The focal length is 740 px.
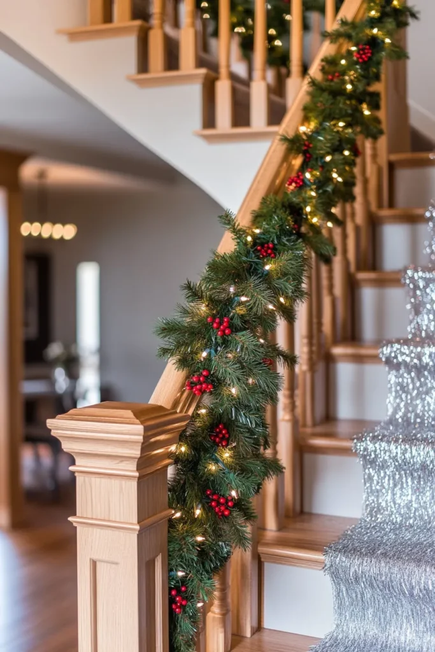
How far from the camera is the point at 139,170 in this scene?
6152mm

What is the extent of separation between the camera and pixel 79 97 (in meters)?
2.90

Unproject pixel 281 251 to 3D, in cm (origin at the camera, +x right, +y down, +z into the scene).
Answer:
(14, -16, 156)

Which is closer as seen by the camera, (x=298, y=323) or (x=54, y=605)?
(x=298, y=323)

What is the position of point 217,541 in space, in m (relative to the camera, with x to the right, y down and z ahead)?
(0.00, 0.41, 1.41)

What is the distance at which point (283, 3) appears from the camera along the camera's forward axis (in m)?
3.09

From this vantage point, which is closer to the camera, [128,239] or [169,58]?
[169,58]

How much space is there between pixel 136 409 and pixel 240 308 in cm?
33

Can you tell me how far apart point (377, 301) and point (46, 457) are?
5748mm

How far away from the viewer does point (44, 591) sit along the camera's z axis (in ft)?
12.1

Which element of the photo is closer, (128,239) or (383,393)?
(383,393)

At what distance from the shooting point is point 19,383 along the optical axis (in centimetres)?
499

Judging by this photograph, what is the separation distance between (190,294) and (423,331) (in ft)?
2.85

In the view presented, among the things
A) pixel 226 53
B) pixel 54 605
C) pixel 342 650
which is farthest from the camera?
pixel 54 605

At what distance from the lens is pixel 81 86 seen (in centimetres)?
273

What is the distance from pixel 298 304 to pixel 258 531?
0.57 metres

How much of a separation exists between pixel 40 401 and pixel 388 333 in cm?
584

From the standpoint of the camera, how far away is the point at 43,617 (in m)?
3.35

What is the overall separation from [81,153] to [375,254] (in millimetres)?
3153

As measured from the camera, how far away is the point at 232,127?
2.61 metres

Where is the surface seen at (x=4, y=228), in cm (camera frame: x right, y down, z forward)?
(-143, -66, 493)

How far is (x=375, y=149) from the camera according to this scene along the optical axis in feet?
9.22

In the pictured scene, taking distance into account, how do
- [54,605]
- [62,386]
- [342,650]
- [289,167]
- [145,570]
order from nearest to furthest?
[145,570]
[342,650]
[289,167]
[54,605]
[62,386]
